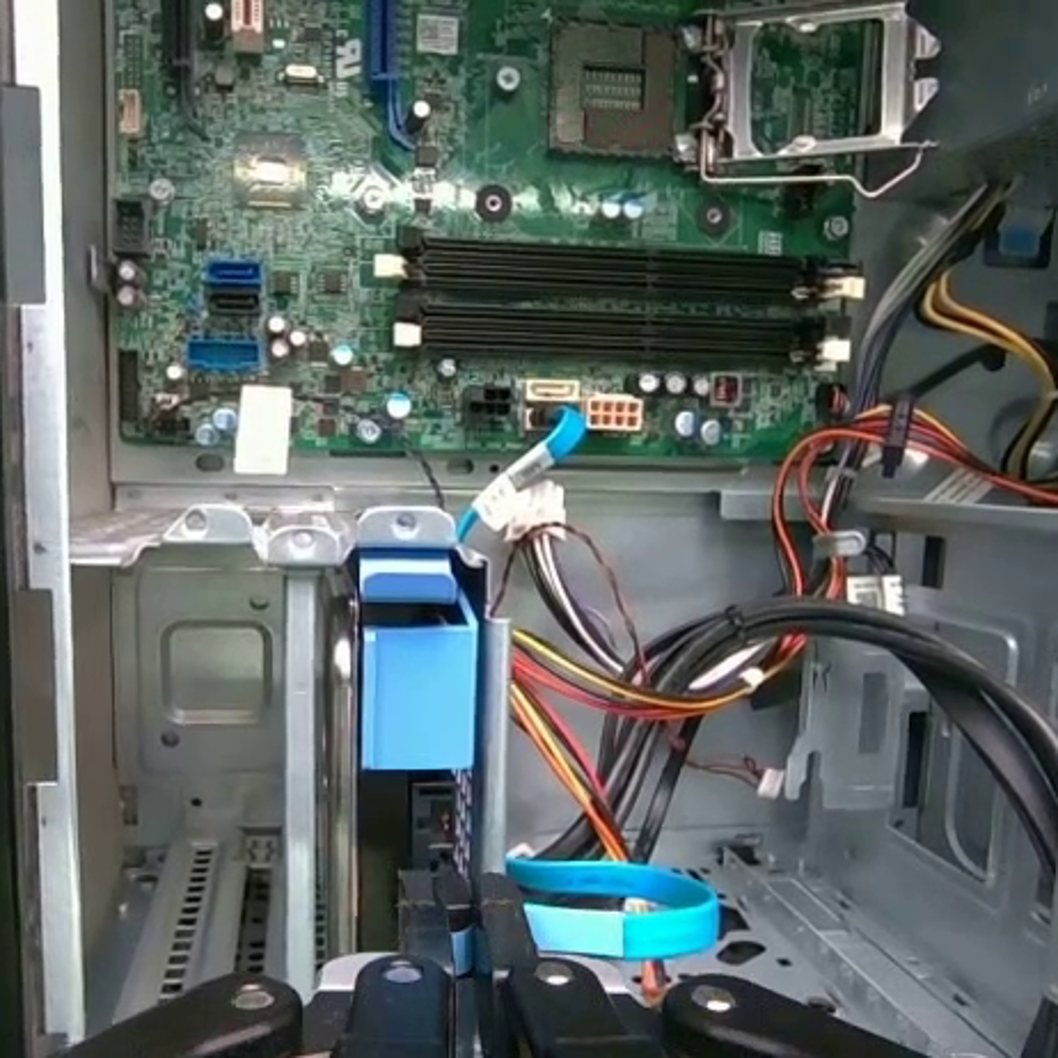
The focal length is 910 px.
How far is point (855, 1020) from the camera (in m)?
0.247
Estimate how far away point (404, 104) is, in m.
0.290
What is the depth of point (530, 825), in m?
0.334
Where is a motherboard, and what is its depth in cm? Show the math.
Location: (417, 216)
Opposite edges: (111, 230), (850, 230)
Size in the image = 850 - 111 = 739 px
Actual size ≈ 24.5 cm
Depth = focal length * actual size / size in the image = 910 * 24.5 / 739 = 30.2 cm
